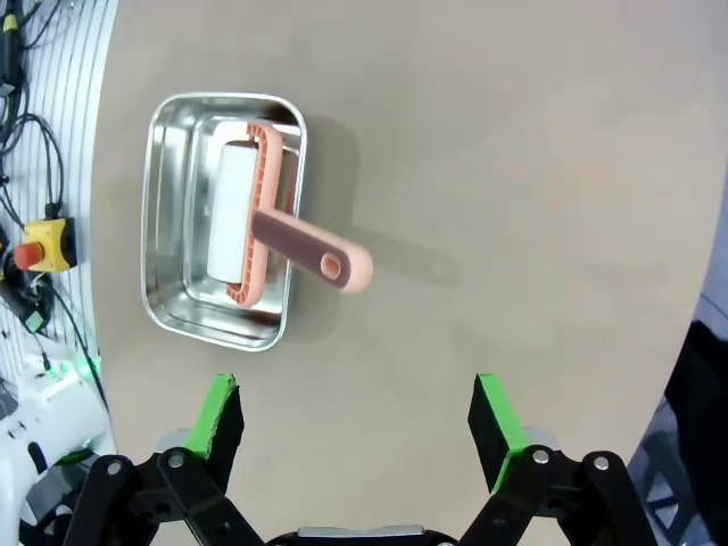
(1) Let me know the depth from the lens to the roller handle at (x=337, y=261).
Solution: 20.9 centimetres
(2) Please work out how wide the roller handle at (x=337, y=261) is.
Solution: 2.4 centimetres
